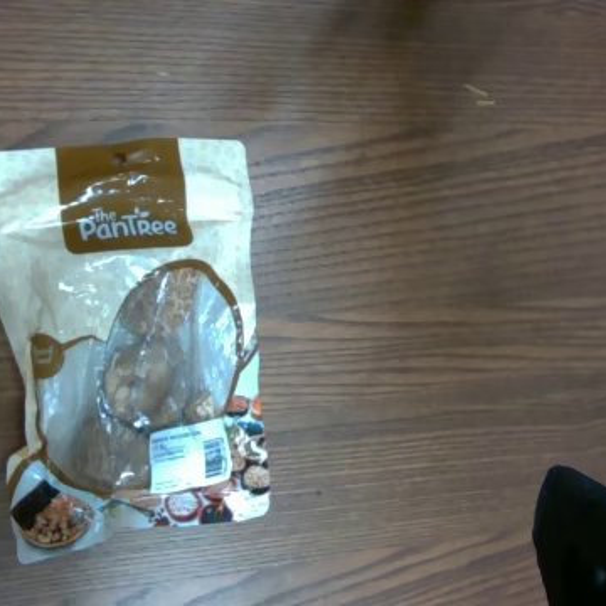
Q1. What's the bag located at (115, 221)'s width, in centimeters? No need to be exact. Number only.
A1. 13

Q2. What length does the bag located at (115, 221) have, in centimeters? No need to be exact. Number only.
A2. 22

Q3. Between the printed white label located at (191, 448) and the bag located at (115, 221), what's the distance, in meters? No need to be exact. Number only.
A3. 0.13

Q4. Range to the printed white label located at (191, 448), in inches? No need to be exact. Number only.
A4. 12

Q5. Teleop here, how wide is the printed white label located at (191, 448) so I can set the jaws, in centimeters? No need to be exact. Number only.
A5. 5

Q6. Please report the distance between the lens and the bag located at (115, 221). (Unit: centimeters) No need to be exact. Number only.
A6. 30

